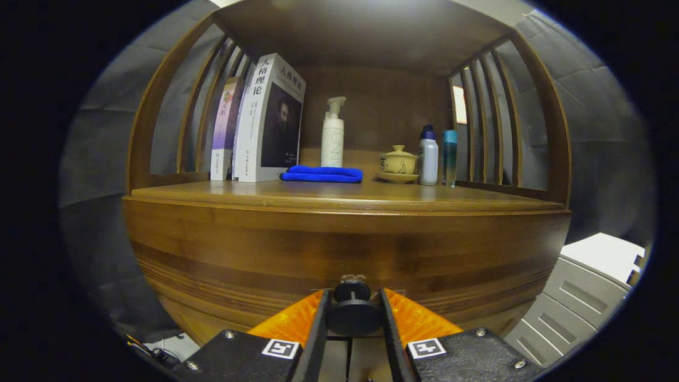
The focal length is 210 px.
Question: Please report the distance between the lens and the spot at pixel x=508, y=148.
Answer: 26.1 centimetres

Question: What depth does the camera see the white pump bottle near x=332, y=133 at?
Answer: 38.0 centimetres

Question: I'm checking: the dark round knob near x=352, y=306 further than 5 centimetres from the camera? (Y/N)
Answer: Y

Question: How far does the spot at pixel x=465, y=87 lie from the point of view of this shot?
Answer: 36.4 centimetres

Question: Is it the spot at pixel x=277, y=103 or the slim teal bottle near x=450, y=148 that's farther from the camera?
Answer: the slim teal bottle near x=450, y=148

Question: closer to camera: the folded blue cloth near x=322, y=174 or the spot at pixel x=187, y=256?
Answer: the spot at pixel x=187, y=256

